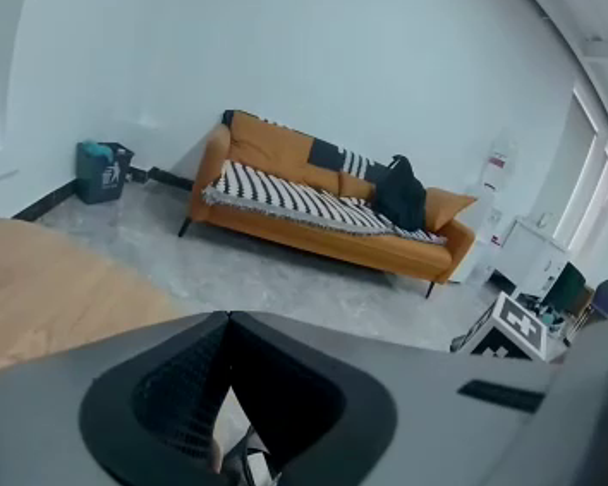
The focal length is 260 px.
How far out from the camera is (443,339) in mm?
1500

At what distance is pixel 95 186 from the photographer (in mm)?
950

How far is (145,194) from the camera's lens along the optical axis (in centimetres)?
131.8

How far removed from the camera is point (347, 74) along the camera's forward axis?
1.45 m

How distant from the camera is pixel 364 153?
1751 millimetres

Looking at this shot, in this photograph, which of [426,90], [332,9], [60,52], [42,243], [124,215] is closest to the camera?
[42,243]

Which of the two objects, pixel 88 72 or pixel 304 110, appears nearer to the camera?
pixel 88 72

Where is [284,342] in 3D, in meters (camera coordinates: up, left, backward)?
(-0.034, 0.006, -0.088)

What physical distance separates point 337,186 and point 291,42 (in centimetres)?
93.5

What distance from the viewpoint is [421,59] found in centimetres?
149.3

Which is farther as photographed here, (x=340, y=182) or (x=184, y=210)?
(x=340, y=182)

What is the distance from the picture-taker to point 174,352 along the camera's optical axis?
7.2 centimetres

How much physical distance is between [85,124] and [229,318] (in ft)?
4.38

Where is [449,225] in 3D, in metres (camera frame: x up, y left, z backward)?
(0.082, -0.936, -1.671)

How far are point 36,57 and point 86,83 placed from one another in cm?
37.1

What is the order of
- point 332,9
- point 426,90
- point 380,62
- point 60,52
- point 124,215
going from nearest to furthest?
point 60,52, point 124,215, point 332,9, point 380,62, point 426,90

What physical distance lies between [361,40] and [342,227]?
3.887ft

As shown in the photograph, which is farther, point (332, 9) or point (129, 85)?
point (332, 9)

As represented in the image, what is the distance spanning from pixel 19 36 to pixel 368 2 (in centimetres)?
182.2

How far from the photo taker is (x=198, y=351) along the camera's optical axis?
0.275 ft

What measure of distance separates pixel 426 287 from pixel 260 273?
4.359 ft

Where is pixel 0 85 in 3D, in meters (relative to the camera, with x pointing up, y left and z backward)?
(0.411, 0.818, -0.306)

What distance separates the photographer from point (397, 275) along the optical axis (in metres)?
1.92
